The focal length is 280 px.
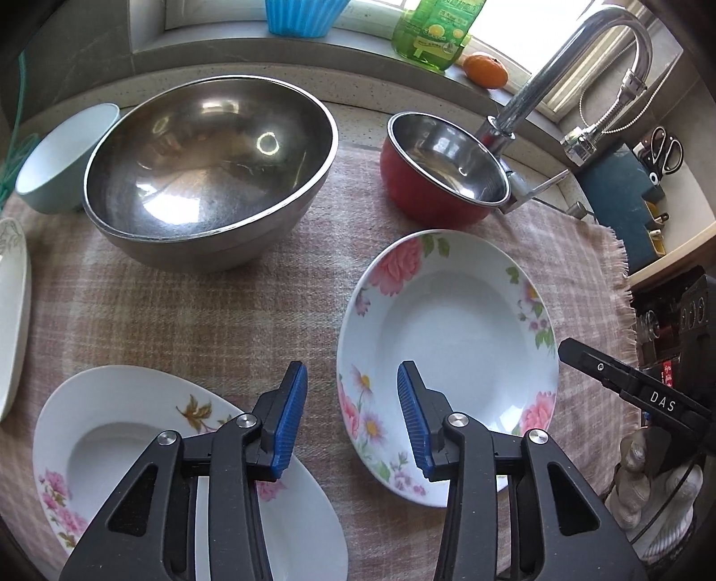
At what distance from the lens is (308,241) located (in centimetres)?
18.1

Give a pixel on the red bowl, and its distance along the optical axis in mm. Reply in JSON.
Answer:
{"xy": [443, 170], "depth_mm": 223}

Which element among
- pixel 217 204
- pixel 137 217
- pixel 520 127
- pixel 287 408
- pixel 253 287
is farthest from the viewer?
pixel 520 127

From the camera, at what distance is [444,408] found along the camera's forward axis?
3.34 inches

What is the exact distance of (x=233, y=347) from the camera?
144 millimetres

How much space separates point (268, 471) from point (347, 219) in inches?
6.71

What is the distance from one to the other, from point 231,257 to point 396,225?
133mm

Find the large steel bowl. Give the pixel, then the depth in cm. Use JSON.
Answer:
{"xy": [210, 174], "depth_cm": 14.2}

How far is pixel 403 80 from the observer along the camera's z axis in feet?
0.926

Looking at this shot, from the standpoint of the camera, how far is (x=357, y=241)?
0.191 m

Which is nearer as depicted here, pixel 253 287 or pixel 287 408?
pixel 287 408

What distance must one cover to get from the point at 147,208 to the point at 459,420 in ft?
0.581

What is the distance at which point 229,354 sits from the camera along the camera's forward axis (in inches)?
5.60

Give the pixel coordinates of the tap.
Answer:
[551, 76]

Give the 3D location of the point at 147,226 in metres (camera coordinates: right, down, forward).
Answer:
(-0.109, -0.038, 0.112)

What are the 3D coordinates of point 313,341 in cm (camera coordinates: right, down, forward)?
(-2.3, 2.6, 15.8)

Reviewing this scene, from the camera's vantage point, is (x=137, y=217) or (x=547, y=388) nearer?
(x=137, y=217)

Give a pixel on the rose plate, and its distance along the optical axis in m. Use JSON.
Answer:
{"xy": [452, 331], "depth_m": 0.189}

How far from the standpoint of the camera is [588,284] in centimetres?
28.8

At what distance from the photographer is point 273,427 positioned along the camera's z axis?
0.244 ft

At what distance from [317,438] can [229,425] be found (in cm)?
8.2
